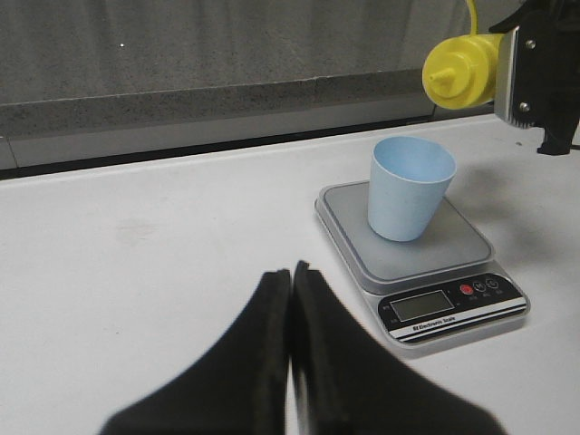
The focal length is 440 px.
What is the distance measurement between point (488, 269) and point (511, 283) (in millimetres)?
23

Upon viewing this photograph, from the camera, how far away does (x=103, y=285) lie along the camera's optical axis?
16.54 inches

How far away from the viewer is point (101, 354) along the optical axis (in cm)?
36.5

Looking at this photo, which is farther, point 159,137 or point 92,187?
point 159,137

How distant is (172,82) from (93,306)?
0.928ft

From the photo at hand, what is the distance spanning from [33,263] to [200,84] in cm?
27.1

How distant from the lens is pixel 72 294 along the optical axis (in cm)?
41.0

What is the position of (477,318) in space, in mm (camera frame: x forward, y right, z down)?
(392, 163, 106)

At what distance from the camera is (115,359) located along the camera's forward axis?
36.2cm

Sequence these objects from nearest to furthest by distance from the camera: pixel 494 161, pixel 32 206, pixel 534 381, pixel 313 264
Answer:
1. pixel 534 381
2. pixel 313 264
3. pixel 32 206
4. pixel 494 161

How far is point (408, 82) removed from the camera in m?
0.640

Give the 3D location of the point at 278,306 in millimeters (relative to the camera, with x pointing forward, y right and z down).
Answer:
(103, -3, 25)

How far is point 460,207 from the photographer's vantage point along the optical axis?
549mm

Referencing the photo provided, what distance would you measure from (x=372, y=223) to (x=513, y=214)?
0.213 meters

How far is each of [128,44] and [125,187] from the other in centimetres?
22.8

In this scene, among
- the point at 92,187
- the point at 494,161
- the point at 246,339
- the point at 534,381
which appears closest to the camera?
the point at 246,339

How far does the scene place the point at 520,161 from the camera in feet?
2.097

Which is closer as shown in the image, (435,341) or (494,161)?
(435,341)

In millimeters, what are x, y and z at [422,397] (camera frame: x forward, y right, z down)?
(64, 19, 29)

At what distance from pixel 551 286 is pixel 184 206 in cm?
40.1

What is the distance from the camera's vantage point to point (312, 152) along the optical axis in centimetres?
62.4

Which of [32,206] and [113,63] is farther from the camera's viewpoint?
[113,63]

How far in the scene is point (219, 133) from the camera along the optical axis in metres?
0.603
